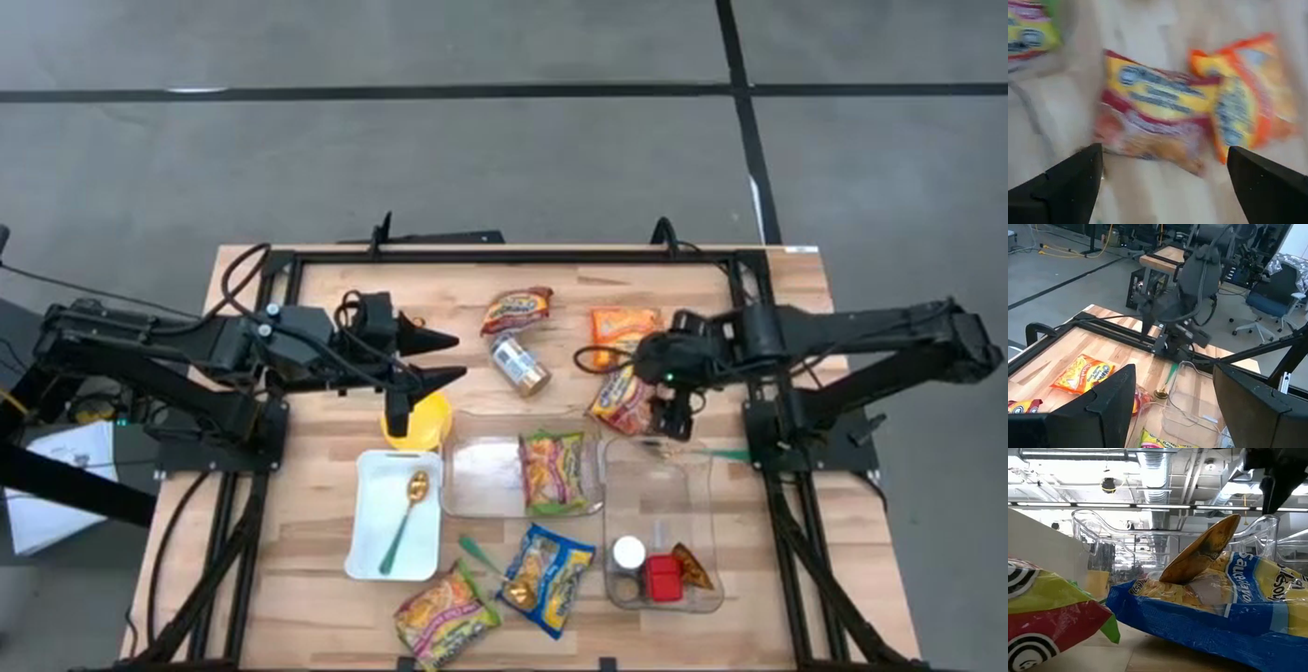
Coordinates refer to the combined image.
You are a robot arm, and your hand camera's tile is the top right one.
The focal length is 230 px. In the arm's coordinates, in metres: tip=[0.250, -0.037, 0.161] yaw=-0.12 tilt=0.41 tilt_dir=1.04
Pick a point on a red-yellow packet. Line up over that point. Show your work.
Red-yellow packet: at (1155, 114)
Spot straight below the gripper: (1132, 134)
Gap right in the picture ≈ 0.022 m
Gap up in the picture ≈ 0.022 m
Picture right, in the arm's axes = (cos(yaw), sin(yaw)) = (cos(-0.12), sin(-0.12)) = (0.993, -0.120)
Picture up, in the arm's axes = (-sin(yaw), cos(yaw)) = (0.120, 0.993)
Move = gap right · picture right + gap up · picture up = 0.022 · (0.993, -0.120) + 0.022 · (0.120, 0.993) = (0.024, 0.019) m
Goal = tip + move = (0.250, -0.037) + (0.024, 0.019) = (0.274, -0.018) m
Length of the move = √(0.024² + 0.019²) = 0.031 m
Lined up before the move (within 0.02 m)? 0.031 ≥ 0.02, so no
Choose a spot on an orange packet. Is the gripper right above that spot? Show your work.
Orange packet: at (1247, 96)
Spot straight below the gripper: (1132, 134)
Gap right in the picture ≈ 0.136 m
Gap up in the picture ≈ 0.044 m
Picture right, in the arm's axes = (cos(yaw), sin(yaw)) = (cos(-0.12), sin(-0.12)) = (0.993, -0.120)
Picture up, in the arm's axes = (-sin(yaw), cos(yaw)) = (0.120, 0.993)
Move = gap right · picture right + gap up · picture up = 0.136 · (0.993, -0.120) + 0.044 · (0.120, 0.993) = (0.140, 0.027) m
Goal = tip + move = (0.250, -0.037) + (0.140, 0.027) = (0.390, -0.010) m
Length of the move = √(0.140² + 0.027²) = 0.143 m
Lined up (within 0.02 m)? 0.143 ≥ 0.02, so no
